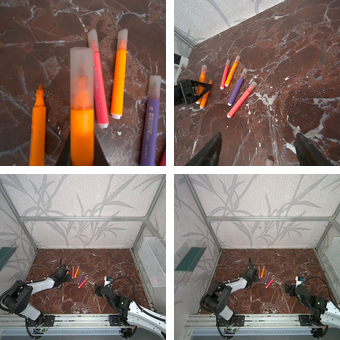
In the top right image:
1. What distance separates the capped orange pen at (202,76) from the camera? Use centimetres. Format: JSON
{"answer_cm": 34.2}
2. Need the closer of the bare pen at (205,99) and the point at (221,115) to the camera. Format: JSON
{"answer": "point at (221,115)"}
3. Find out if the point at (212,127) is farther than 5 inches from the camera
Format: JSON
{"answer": true}
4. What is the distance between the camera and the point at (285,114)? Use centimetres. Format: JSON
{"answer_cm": 22.7}
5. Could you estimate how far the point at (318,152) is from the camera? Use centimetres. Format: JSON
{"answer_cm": 6.7}
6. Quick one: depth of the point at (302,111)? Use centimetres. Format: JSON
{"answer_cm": 21.3}
